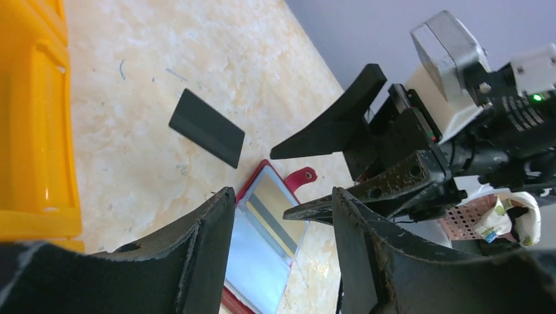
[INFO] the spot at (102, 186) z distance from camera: 20.0 centimetres
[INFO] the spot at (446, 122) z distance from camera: 19.6 centimetres
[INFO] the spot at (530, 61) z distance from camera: 17.2 centimetres
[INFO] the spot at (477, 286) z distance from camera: 4.3 centimetres
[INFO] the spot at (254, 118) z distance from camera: 36.1 centimetres
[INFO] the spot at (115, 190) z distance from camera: 20.6 centimetres
